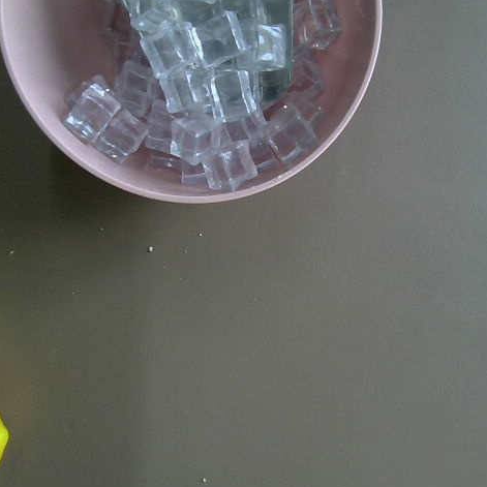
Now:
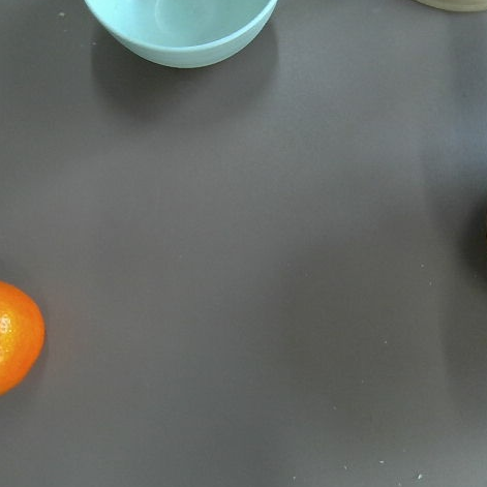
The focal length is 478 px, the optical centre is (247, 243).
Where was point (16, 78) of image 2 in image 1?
out of view
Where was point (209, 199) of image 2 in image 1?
out of view
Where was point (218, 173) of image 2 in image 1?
out of view
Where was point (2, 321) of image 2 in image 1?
out of view
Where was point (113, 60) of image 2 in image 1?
out of view
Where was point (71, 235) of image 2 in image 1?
out of view
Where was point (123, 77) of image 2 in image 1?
out of view
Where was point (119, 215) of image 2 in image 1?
out of view
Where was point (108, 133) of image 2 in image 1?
out of view
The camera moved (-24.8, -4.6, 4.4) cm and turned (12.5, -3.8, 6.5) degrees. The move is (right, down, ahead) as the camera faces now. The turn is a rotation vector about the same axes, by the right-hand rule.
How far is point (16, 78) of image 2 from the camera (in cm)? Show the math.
Same point in image 1: out of view, so can't triangulate
Depth by eye ≈ 35.0 cm
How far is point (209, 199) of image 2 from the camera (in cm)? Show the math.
Same point in image 1: out of view, so can't triangulate
Depth by eye ≈ 33.2 cm
